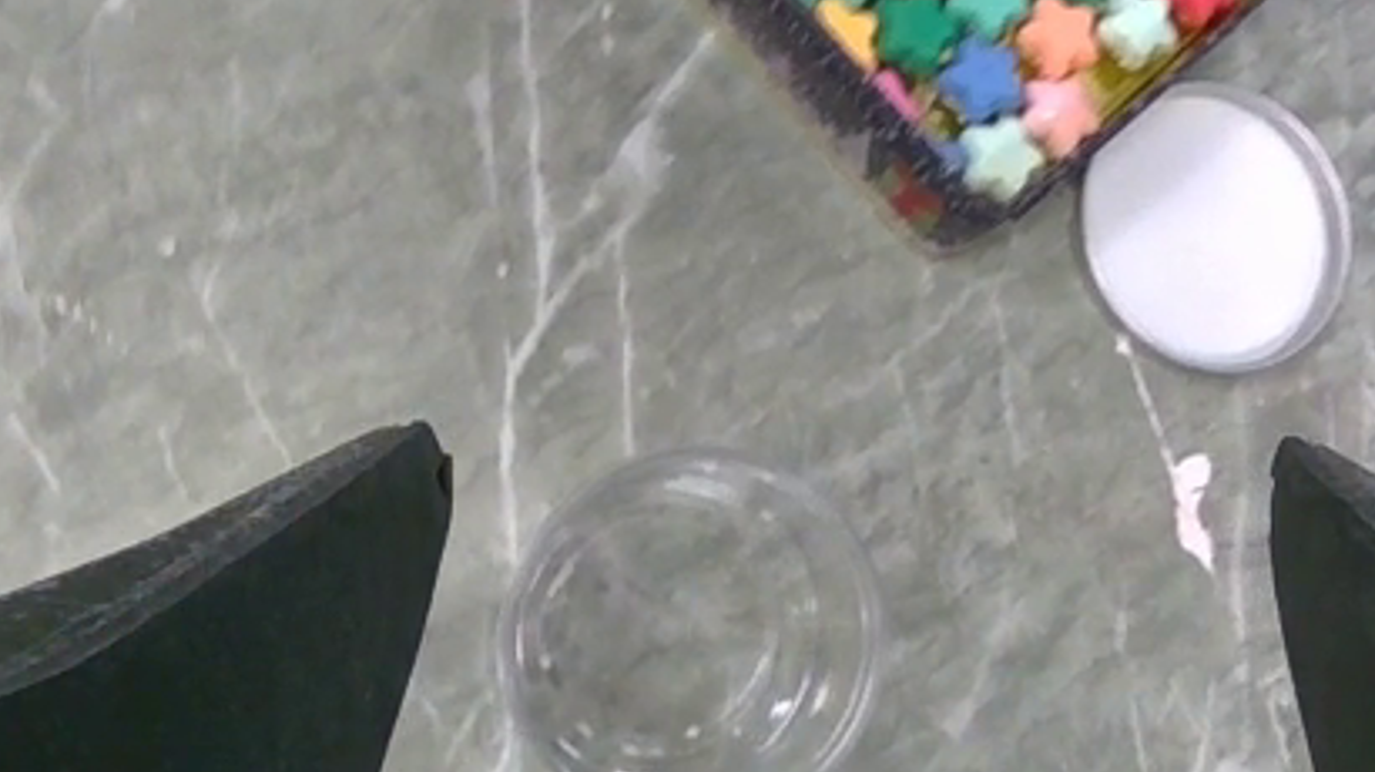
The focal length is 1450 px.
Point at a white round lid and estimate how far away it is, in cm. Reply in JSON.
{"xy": [1212, 196], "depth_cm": 42.6}
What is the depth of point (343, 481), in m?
0.12
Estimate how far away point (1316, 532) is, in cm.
13.1
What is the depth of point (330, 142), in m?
0.36
